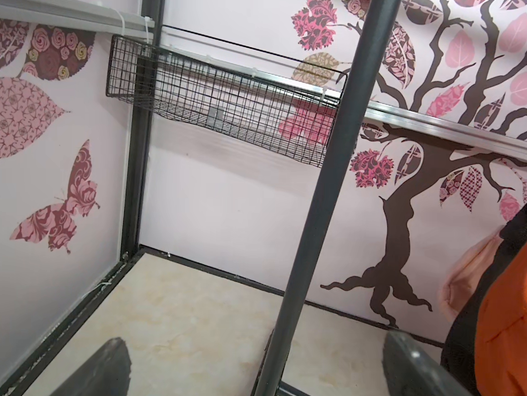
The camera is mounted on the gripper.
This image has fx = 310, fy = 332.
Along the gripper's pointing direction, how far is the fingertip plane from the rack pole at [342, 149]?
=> 0.176 meters
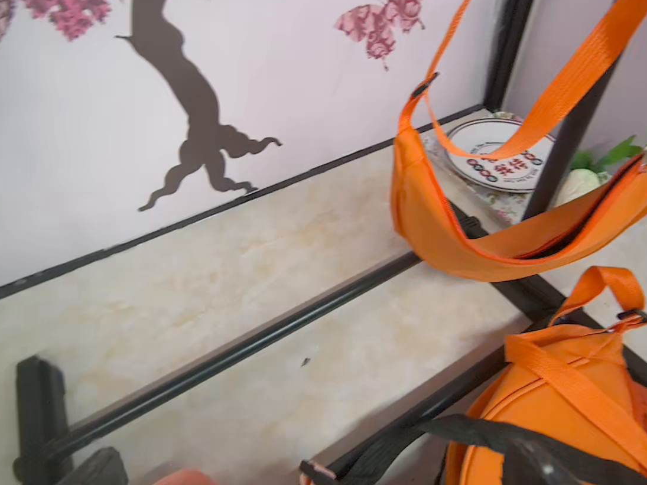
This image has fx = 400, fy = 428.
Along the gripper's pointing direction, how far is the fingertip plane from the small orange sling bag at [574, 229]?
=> 0.279 meters
